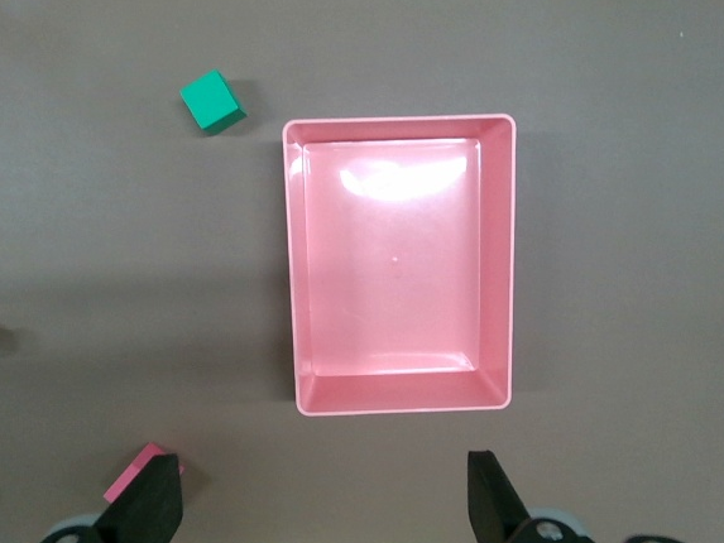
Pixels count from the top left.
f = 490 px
Operator: please estimate depth for pixel (126,224)
Robot: about 60.6 centimeters
Operator: Pixel (669,182) from pixel (196,436), distance?
Robot: about 68.9 centimeters
Operator: Guess how far pixel (8,123) is from the lens.
Robot: about 58.8 centimeters
Operator: Depth to pixel (162,104), please.
Robot: about 58.8 centimeters
Operator: camera distance: pixel (196,436) less than pixel (454,402)?
Robot: nope
Operator: what depth is pixel (473,111) at
Robot: about 59.5 centimeters
Operator: Estimate the true distance between pixel (8,123) and pixel (454,402).
Robot: about 63.0 centimeters
Operator: how far is it pixel (473,111) to pixel (162,104)
Robot: about 37.5 centimeters
